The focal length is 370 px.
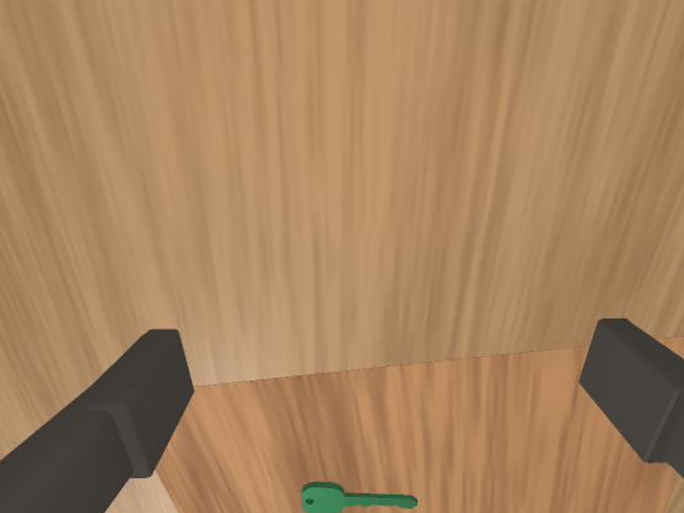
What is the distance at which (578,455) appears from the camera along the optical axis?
0.153m

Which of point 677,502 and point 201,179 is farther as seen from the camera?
point 677,502

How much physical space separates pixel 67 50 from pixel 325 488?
180mm

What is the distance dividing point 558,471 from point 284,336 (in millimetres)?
136

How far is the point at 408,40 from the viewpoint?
97 mm

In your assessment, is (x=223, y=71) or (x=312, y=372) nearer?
(x=223, y=71)

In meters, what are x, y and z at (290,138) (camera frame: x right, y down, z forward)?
(-0.015, -0.034, 0.107)

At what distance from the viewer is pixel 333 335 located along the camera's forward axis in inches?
5.24

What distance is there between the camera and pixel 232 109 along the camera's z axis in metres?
0.105

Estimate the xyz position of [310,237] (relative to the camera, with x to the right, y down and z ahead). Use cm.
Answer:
(-1.0, -0.6, 11.9)

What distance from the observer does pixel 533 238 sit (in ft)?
0.381

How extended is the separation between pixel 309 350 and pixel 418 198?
0.220 ft

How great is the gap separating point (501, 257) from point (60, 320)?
0.155 m

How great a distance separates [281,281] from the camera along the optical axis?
0.411 feet

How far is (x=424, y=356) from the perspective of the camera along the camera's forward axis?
5.33 inches

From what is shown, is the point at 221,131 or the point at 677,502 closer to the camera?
the point at 221,131

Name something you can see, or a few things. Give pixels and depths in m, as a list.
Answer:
- key (337, 499): 0.164 m

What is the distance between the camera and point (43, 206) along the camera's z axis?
118 mm
